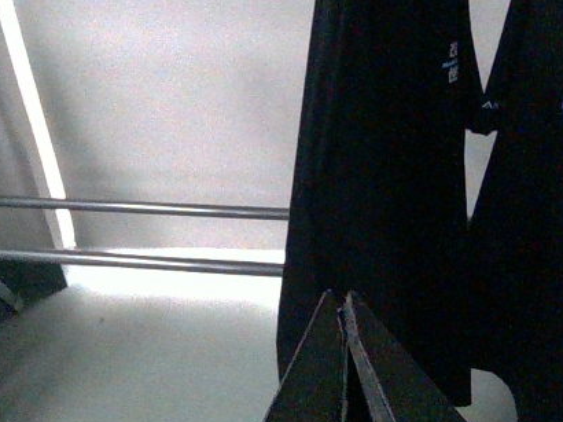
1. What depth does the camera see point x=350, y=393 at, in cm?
8.6 centimetres
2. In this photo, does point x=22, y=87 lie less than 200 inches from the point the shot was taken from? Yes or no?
yes
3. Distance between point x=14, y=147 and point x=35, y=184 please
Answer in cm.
14.2 centimetres
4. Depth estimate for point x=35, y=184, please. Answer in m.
1.795 metres
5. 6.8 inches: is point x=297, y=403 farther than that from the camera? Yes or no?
no
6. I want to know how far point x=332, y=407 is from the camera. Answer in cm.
7.4 centimetres
